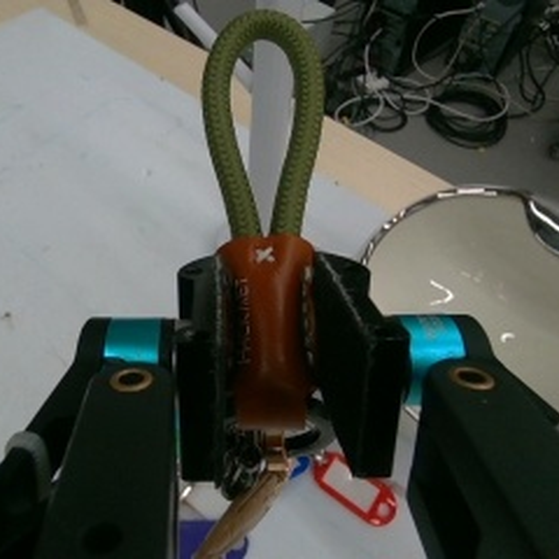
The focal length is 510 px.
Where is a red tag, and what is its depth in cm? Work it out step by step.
Location: (366, 494)
Endpoints: (315, 462), (394, 515)
Apparent span = √((394 - 315)² + (515 - 462)²) = 95 px
True span ≈ 4.8 cm
Depth = focal length · true span / apparent span = 510 · 4.8 / 95 = 25.8 cm
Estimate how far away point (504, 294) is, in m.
0.275
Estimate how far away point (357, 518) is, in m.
0.268
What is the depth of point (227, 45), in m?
0.126
